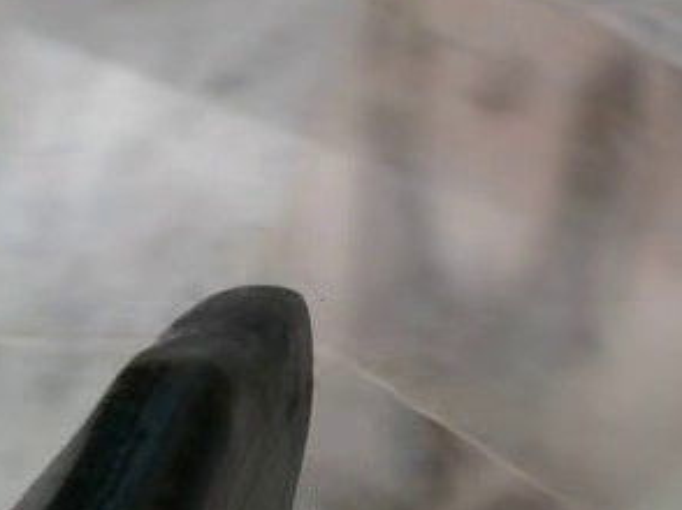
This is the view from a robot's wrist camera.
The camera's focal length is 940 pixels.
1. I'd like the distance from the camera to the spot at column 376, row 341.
Depth: 69.3 centimeters.
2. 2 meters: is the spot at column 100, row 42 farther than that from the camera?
Nope
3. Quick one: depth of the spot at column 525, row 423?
Close to 65.7 centimeters.
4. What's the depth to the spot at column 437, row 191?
I'd estimate 69.8 centimeters.
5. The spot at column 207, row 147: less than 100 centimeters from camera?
Yep
